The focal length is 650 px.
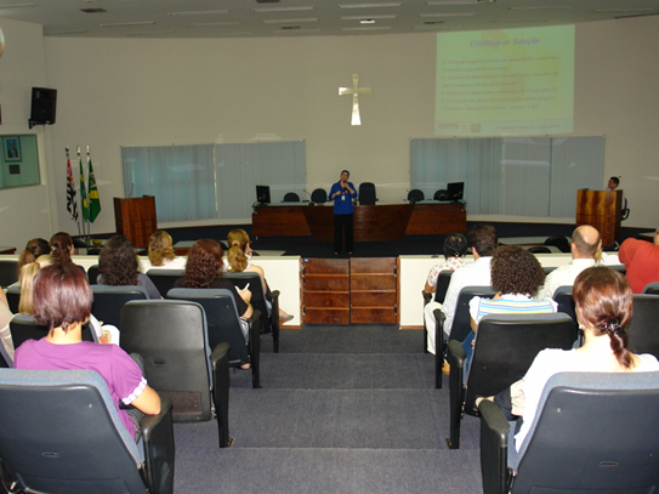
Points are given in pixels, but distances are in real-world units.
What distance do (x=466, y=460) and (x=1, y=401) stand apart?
6.87 feet

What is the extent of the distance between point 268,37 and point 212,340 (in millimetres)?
11242

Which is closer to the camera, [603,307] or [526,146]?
[603,307]

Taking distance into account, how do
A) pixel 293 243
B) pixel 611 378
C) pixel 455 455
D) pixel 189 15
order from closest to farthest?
pixel 611 378 → pixel 455 455 → pixel 189 15 → pixel 293 243

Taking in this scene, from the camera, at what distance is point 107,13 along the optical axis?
34.4ft

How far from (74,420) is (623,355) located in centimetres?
179

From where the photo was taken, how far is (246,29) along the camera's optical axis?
1273 centimetres

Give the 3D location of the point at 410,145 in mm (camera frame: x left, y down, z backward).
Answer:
(-1780, -2234, -14402)

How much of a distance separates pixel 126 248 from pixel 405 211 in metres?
9.41

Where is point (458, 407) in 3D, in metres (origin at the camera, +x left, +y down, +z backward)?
(-0.65, 0.81, -3.26)

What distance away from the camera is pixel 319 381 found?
15.0ft

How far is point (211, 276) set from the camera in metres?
4.09

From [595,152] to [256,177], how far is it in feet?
23.8

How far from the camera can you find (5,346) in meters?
3.39

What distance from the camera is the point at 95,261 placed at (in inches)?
225

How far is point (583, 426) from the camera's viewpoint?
1.94 metres

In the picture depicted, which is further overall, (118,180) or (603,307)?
(118,180)

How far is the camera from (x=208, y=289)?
3860 millimetres

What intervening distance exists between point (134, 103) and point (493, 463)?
511 inches

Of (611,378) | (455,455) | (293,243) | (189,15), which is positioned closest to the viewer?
(611,378)

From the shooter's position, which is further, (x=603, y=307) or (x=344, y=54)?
(x=344, y=54)

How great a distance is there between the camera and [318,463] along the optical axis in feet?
9.84

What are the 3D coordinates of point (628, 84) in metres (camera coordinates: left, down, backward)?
(-6.03, -3.28, -13.47)
